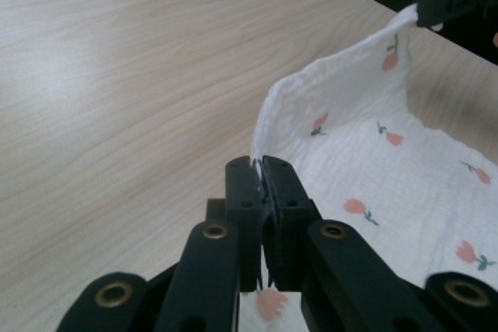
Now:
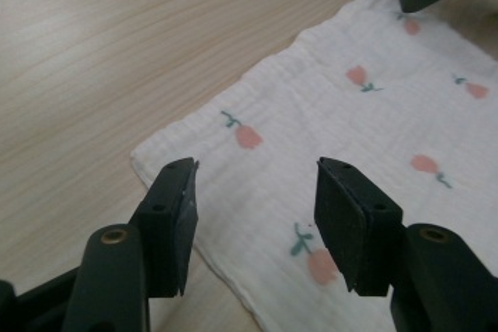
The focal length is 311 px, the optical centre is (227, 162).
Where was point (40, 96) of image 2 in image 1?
[99, 174]
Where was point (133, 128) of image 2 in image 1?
[177, 205]
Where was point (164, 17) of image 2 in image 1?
[198, 104]
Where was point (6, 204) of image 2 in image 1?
[73, 273]
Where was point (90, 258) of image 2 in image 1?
on the gripper
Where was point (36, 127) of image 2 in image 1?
[96, 202]
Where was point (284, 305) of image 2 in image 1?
out of view
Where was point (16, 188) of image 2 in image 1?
[81, 258]
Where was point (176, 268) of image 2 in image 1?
on the gripper
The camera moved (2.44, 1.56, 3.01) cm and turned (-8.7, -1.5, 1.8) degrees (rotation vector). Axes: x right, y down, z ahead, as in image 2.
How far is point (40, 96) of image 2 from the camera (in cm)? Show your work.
Same point in image 1: (99, 174)
Lens distortion: small
Corrected for the turn = (99, 174) rotated by (8.7, 1.5, -1.8) degrees = (108, 131)
Disparity in x = 108 - 40 = 68 px
Pixels from centre = 108 - 227 = -119 px
Depth = (focal length × move right - pixels from centre × move ahead) / disparity = (311 × 2.44 - (-119) × 3.01) / 68 = (758.84 - (-358.19)) / 68 = 1117.03 / 68 = 16.4 cm
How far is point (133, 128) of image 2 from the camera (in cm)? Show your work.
Same point in image 1: (177, 205)
Lens distortion: small
Corrected for the turn = (177, 205) rotated by (8.7, 1.5, -1.8) degrees = (186, 159)
Disparity in x = 186 - 133 = 53 px
Pixels from centre = 186 - 227 = -41 px
Depth = (focal length × move right - pixels from centre × move ahead) / disparity = (311 × 2.44 - (-41) × 3.01) / 53 = (758.84 - (-123.41)) / 53 = 882.25 / 53 = 16.6 cm
